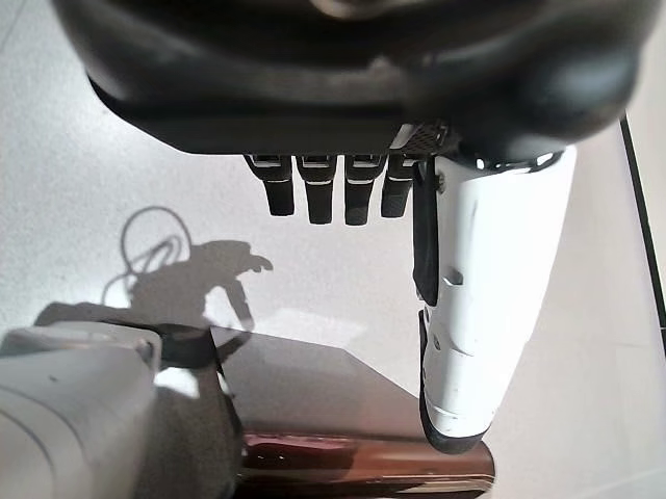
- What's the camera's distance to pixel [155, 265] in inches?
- 22.1 inches
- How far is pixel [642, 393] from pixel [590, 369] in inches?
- 13.0 inches
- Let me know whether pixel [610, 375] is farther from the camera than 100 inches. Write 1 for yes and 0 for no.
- 0
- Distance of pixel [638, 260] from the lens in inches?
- 52.5 inches
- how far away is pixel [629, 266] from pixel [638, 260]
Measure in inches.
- 3.6 inches
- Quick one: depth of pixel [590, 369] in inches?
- 41.6 inches
